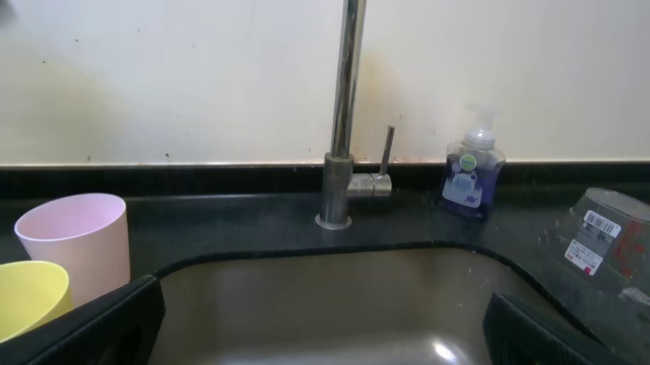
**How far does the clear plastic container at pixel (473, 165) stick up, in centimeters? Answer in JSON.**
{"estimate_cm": 12.1}

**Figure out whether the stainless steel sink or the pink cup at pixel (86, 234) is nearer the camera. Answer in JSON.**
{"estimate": "pink cup"}

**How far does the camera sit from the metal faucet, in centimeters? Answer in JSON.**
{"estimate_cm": 41.7}

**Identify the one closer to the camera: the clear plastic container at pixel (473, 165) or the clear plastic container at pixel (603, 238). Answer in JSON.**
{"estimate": "clear plastic container at pixel (603, 238)"}

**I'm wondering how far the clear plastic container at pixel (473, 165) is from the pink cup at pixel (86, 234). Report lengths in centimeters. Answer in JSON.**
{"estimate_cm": 45.8}

